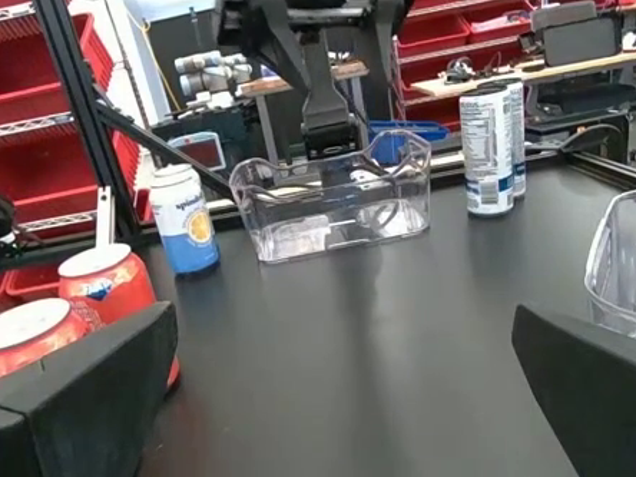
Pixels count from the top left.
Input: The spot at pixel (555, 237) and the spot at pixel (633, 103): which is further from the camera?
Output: spot at pixel (633, 103)
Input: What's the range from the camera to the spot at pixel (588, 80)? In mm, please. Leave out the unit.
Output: 2900
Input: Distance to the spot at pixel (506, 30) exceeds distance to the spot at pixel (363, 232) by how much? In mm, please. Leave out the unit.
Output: 2834
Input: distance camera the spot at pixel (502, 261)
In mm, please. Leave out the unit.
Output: 496
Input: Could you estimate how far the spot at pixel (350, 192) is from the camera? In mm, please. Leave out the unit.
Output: 570
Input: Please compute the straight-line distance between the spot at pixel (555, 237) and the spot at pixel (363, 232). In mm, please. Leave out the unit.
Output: 220
